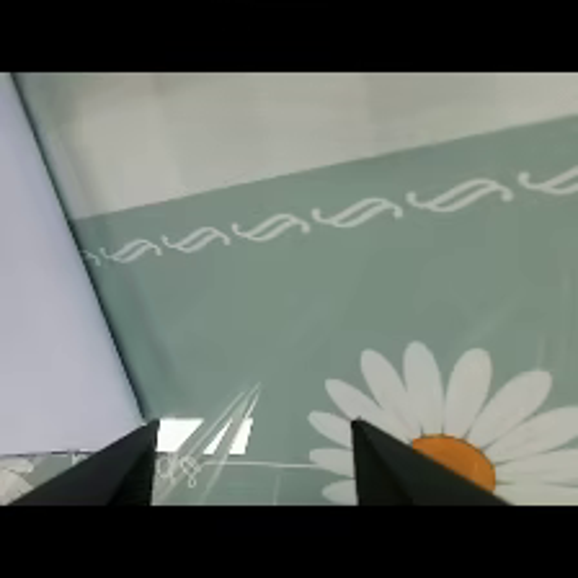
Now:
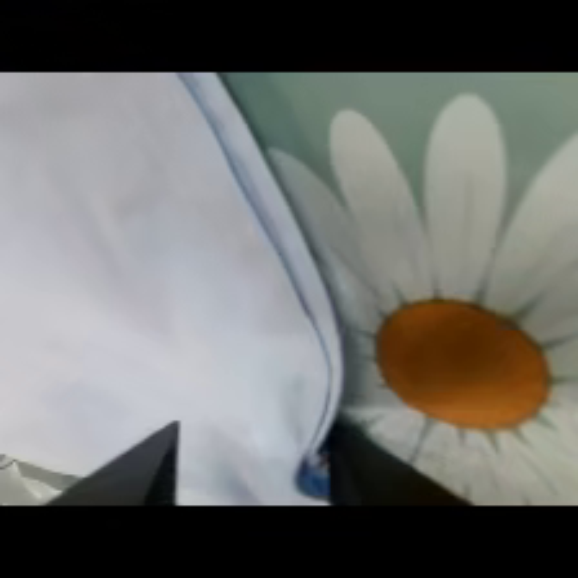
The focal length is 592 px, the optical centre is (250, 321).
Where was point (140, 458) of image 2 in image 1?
on the gripper
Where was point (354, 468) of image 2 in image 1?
on the gripper
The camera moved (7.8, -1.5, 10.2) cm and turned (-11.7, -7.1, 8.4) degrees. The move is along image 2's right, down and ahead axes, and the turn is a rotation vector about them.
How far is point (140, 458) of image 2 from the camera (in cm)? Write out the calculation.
Same point in image 1: it moves with the camera, so can't triangulate
Depth ≈ 15.9 cm
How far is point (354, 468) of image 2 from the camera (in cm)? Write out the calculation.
Same point in image 1: it moves with the camera, so can't triangulate
Depth ≈ 16.1 cm
